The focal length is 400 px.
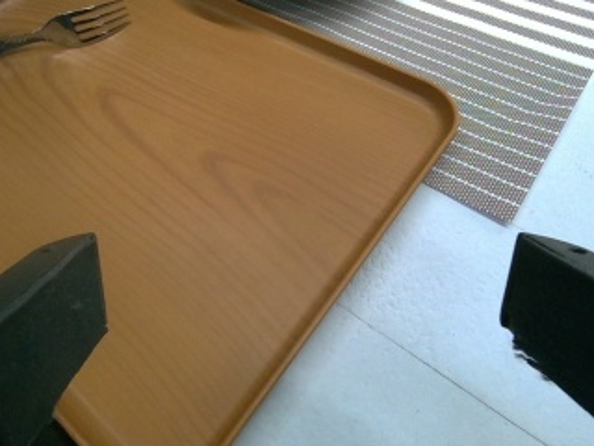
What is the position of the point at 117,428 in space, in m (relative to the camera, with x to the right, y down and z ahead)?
(-0.075, 0.086, 0.162)

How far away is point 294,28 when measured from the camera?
290 mm

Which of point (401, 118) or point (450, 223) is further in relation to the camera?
point (401, 118)

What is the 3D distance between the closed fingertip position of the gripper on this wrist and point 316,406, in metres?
0.09

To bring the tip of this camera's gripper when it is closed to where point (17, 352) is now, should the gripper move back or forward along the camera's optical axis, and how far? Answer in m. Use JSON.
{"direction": "back", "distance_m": 0.055}

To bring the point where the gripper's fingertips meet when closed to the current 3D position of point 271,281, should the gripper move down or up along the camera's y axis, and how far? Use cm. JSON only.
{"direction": "down", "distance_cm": 2.2}

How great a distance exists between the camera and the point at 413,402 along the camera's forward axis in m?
0.17

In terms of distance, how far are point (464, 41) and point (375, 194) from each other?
0.16 m

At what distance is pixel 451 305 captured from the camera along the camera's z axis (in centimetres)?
19.8

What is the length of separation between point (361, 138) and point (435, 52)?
0.10m

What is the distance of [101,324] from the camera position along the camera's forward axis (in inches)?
3.33

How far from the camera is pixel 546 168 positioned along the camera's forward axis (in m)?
0.24

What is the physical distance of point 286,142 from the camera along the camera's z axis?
24.5 centimetres

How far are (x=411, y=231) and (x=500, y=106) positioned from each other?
0.378 feet

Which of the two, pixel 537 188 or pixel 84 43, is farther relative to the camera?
pixel 84 43

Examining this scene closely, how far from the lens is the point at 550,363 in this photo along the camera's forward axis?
84 millimetres

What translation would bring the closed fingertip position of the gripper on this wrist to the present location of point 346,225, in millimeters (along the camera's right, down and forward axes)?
(26, -5, 103)

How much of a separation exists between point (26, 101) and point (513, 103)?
0.33 meters

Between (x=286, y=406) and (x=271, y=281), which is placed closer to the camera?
(x=286, y=406)

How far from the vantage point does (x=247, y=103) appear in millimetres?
263

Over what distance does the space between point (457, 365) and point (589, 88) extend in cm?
21.2

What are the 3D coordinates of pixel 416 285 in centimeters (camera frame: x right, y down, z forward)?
(5.8, 3.0, 20.3)

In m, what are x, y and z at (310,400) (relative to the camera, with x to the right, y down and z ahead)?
(0.006, 0.076, 0.174)

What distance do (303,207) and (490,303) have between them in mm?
103

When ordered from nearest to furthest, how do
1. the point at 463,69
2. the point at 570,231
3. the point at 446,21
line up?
the point at 570,231
the point at 463,69
the point at 446,21

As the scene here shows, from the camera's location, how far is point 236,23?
0.31m

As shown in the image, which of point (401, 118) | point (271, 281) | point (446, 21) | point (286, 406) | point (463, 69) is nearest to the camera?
point (286, 406)
